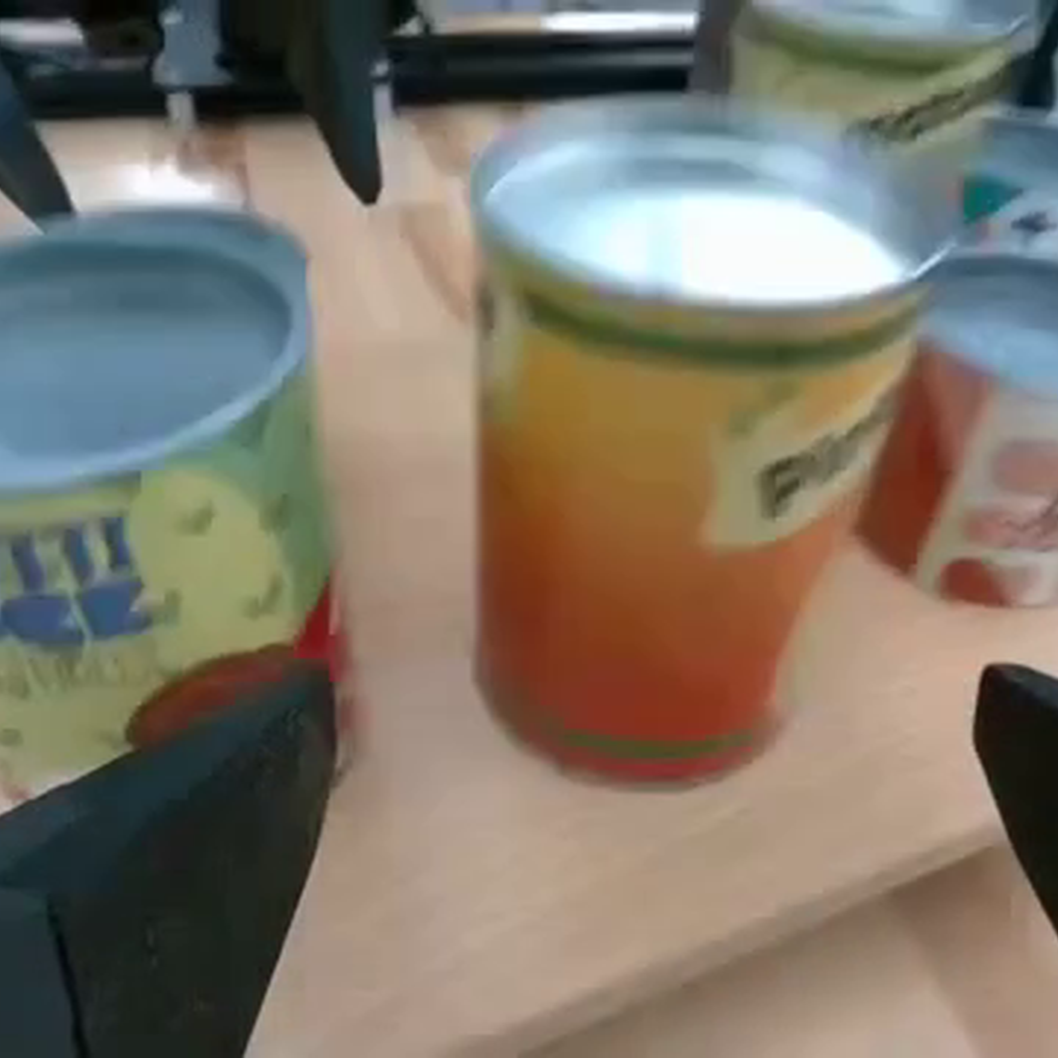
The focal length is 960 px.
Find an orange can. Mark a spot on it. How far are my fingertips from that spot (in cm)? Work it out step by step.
Where the fingertips would meet: pixel (673, 698), depth ≈ 10.9 cm
Orange can: pixel (662, 442), depth ≈ 12.2 cm
Forward = object depth − fingertip depth = 12.2 − 10.9 = 1.3 cm
Right of the fingertips ≈ 0.0 cm
Down from the fingertips ≈ -3.0 cm
Straight-line distance = √(forward² + right² + down²) = √(1.3² + 0.0² + (-3.0)²) = 3.3 cm
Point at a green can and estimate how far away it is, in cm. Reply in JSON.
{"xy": [60, 501], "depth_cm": 10.3}
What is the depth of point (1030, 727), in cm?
9.8
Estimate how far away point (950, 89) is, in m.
0.213
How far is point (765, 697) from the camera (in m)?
0.166
